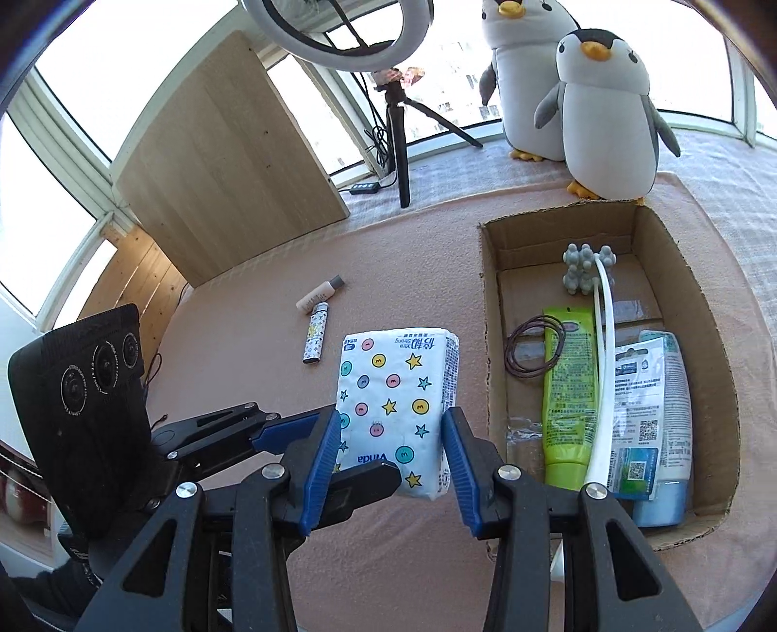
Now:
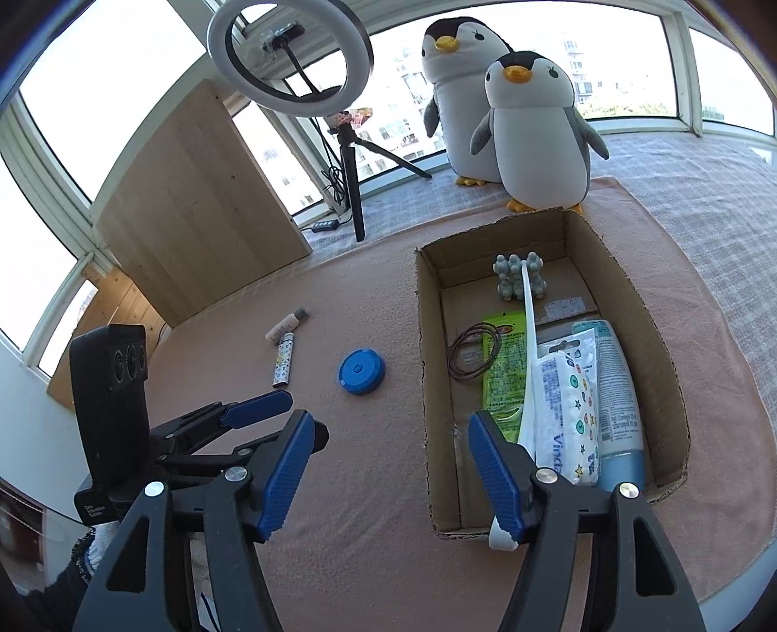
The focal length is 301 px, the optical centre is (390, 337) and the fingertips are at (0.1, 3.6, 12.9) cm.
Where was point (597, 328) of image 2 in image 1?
[665, 340]
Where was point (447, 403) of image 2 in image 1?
[503, 402]
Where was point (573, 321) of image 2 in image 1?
[637, 326]
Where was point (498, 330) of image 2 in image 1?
[563, 327]
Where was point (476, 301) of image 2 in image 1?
[537, 289]
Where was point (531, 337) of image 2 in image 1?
[609, 341]
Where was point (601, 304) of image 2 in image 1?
[666, 312]
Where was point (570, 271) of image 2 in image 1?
[636, 269]
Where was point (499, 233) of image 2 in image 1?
[568, 218]
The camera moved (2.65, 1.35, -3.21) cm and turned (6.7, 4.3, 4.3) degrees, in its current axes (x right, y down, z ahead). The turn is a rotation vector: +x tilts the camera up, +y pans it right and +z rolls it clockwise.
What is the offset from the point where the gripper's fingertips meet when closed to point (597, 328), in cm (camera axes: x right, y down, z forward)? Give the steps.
Same point in image 1: (665, 340)
Lens distortion: too large to triangulate
Depth ≈ 18.7 cm
Right of the camera ≈ 15.6 cm
Down from the camera ≈ -0.7 cm
Offset = (right, down, depth) - fingertips = (15.6, -0.7, 18.7) - (0.1, 3.6, 12.9) = (15.5, -4.3, 5.8) cm
Between the fingers? no
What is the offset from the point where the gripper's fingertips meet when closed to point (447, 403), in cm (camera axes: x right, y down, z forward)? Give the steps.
Same point in image 1: (503, 402)
Lens distortion: too large to triangulate
Depth ≈ 24.1 cm
Right of the camera ≈ 4.7 cm
Down from the camera ≈ 5.4 cm
Offset = (right, down, depth) - fingertips = (4.7, 5.4, 24.1) - (0.1, 3.6, 12.9) = (4.6, 1.8, 11.2) cm
Between the fingers? no
